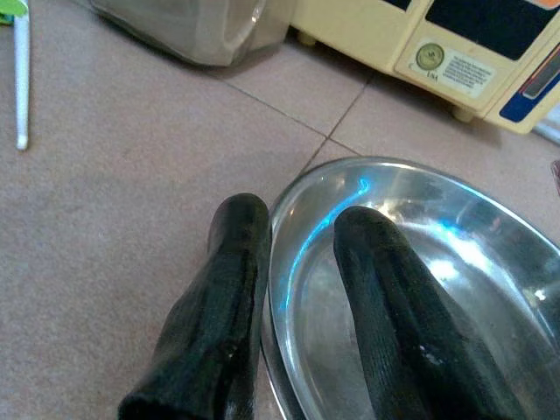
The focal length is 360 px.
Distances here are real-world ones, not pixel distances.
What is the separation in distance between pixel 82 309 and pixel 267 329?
0.065m

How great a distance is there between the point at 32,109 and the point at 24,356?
0.381 feet

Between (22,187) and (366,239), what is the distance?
131mm

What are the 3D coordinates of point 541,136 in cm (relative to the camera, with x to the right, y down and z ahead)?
(26.3, -7.4, 35.1)

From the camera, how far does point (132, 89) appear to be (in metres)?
0.195

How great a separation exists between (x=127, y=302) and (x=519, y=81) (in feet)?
0.940

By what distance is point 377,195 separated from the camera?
17.5cm

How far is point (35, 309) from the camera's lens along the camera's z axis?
10.7cm

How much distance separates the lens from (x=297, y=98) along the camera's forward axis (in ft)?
0.814

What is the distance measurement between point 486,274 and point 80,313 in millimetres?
186

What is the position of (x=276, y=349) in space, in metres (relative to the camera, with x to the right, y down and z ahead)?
(-0.002, 0.035, 0.086)

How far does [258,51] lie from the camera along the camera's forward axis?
0.892 ft

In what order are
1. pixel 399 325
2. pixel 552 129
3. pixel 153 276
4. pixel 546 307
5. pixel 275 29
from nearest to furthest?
pixel 399 325 → pixel 153 276 → pixel 546 307 → pixel 275 29 → pixel 552 129

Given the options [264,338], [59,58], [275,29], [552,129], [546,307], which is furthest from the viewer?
[552,129]

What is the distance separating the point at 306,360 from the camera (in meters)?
0.126

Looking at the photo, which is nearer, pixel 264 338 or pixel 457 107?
pixel 264 338

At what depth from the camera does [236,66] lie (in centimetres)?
24.9

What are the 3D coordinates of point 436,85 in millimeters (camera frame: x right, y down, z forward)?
(119, -96, 268)

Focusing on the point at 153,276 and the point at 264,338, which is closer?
the point at 264,338

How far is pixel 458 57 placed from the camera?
251 mm

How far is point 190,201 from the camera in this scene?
155 mm

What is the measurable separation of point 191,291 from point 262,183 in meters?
0.117

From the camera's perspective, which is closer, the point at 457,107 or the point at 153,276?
the point at 153,276
